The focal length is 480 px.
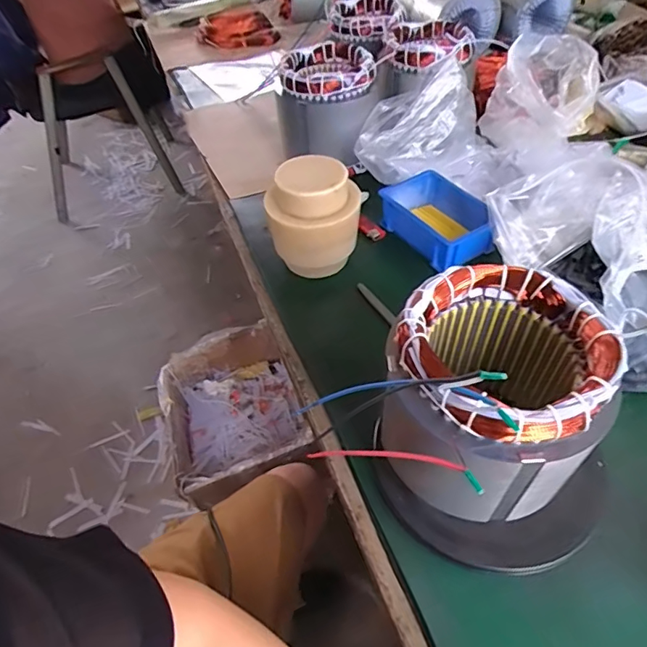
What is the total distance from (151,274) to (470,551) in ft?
5.385

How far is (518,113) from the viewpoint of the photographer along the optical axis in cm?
71.8

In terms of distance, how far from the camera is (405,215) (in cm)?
63.6

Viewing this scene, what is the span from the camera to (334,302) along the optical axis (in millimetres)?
617

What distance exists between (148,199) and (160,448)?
4.245 ft

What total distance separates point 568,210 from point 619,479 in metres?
0.340

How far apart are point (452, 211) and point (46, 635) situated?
2.156ft

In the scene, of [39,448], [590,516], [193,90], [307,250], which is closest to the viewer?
[590,516]

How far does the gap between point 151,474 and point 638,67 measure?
4.757 ft

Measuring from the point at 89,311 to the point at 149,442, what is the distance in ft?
2.122

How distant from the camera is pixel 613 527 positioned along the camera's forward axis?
39.6 cm

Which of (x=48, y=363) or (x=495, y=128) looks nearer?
(x=495, y=128)

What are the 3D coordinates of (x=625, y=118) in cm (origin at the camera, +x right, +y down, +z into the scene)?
(52.3, -35.5, 83.2)

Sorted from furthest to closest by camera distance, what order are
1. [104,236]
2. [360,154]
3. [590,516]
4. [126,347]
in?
[104,236]
[126,347]
[360,154]
[590,516]

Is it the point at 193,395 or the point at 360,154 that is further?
the point at 193,395

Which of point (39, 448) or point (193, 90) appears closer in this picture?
point (193, 90)

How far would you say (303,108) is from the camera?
70.8 cm

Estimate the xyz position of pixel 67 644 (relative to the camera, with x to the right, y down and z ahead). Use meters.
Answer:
(-0.120, 0.151, 0.226)

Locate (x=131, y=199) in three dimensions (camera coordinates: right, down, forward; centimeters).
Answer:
(-88.4, -57.0, 221.2)

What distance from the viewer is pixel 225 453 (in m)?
1.154

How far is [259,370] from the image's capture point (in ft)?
4.354

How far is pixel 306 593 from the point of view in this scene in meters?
1.018

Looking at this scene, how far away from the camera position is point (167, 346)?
5.488 ft
